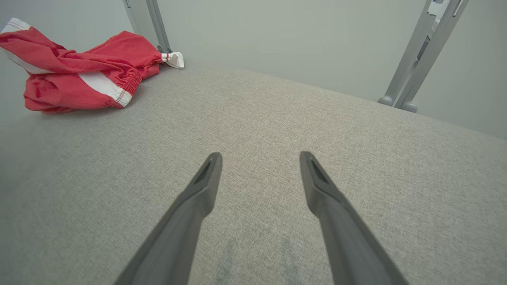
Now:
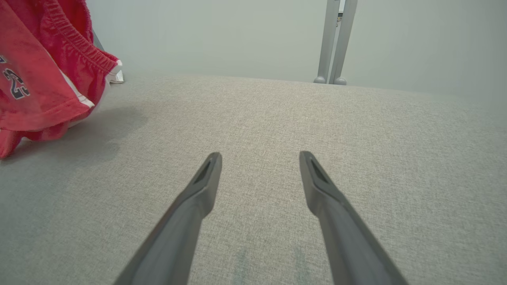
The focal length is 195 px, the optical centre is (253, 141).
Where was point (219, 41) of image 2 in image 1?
[282, 39]
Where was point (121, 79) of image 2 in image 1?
[182, 65]
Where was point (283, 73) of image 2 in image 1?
[345, 85]
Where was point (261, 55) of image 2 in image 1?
[324, 61]
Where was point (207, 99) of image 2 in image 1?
[273, 106]
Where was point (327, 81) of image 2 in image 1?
[393, 103]
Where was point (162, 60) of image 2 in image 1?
[217, 49]
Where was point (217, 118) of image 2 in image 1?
[286, 133]
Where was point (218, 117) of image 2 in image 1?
[287, 131]
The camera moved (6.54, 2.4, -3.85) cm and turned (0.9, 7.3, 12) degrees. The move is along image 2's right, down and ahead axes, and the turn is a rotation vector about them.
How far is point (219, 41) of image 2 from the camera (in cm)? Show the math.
In image 1: (282, 39)
Lens distortion: small
With the camera's turn undone = (282, 39) rotated by (-0.9, -7.3, -12) degrees = (236, 42)
Shift in x = 236 - 219 = 17 px
Pixels from centre = 236 - 253 = -17 px
Depth = (focal length * move right - pixels from centre * move ahead) / shift = (195 * 6.54 - (-17) * (-3.85)) / 17 = (1275.3 - 65.45) / 17 = 1209.85 / 17 = 71.2 cm
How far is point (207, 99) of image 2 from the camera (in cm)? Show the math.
In image 1: (273, 106)
Lens distortion: small
With the camera's turn undone = (273, 106) rotated by (-0.9, -7.3, -12) degrees = (241, 108)
Shift in x = 241 - 207 = 34 px
Pixels from centre = 241 - 253 = -12 px
Depth = (focal length * move right - pixels from centre * move ahead) / shift = (195 * 6.54 - (-12) * (-3.85)) / 34 = (1275.3 - 46.2) / 34 = 1229.1 / 34 = 36.1 cm
